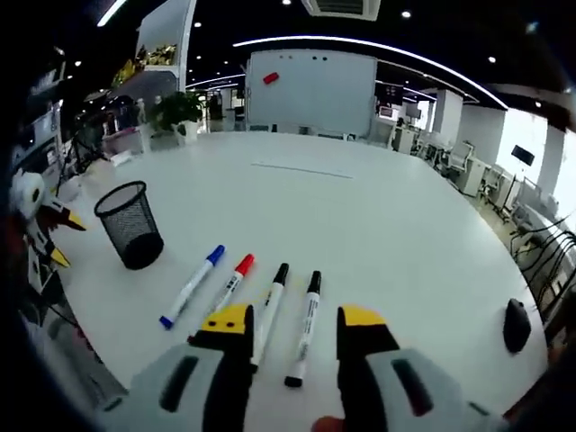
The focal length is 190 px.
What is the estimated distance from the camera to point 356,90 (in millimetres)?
998

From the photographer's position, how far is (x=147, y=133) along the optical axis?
0.756 m

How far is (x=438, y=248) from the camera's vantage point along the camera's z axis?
26.1 cm

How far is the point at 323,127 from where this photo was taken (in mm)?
1200

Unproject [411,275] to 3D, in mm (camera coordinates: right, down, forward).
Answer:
(156, 81, 216)

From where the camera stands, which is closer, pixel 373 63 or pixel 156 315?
pixel 156 315

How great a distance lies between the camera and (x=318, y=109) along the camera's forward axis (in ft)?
3.731

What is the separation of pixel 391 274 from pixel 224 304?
20.4 cm

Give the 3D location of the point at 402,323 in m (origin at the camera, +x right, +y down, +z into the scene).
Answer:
(0.115, 0.117, 0.159)

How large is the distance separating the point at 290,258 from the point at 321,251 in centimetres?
4.5

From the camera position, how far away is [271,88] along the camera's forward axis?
1116 millimetres

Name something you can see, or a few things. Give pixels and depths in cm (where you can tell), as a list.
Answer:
- black mouse (513, 326)
- white table (378, 226): 30.8 cm
- whiteboard (310, 85): 105.4 cm
- black mesh pen holder (132, 226)

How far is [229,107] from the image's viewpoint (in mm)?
4702

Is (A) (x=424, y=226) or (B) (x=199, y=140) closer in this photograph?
(A) (x=424, y=226)

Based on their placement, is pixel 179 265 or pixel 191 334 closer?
pixel 191 334

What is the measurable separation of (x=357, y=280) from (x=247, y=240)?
0.516 feet

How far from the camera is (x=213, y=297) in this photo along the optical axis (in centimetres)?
17.9

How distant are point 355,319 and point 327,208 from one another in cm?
27.2
